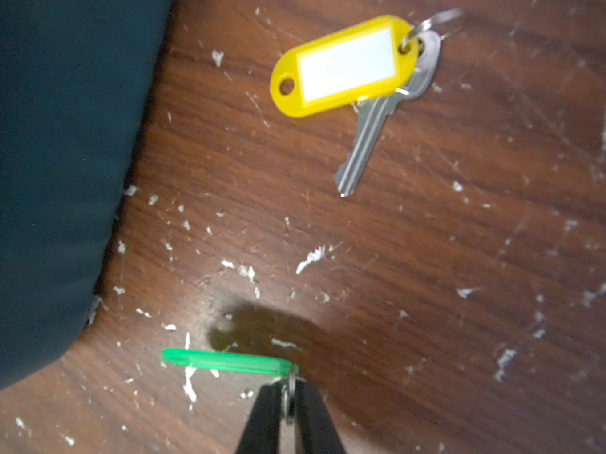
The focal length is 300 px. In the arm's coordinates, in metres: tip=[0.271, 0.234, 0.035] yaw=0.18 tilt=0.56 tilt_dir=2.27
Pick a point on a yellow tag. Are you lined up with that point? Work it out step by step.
Yellow tag: at (351, 66)
Spot straight below the gripper: (291, 405)
Error right in the picture ≈ 0.017 m
Error up in the picture ≈ 0.102 m
Picture right, in the arm's axes = (cos(yaw), sin(yaw)) = (cos(0.18), sin(0.18)) = (0.984, 0.179)
Picture up, in the arm's axes = (-sin(yaw), cos(yaw)) = (-0.179, 0.984)
Move = error right * picture right + error up * picture up = 0.017 * (0.984, 0.179) + 0.102 * (-0.179, 0.984) = (-0.002, 0.103) m
Goal = tip + move = (0.271, 0.234) + (-0.002, 0.103) = (0.269, 0.337) m
Distance to move = sqrt((-0.002)^2 + 0.103^2) = 0.103 m
Lined up (within 0.02 m)? 0.103 >= 0.02, so no
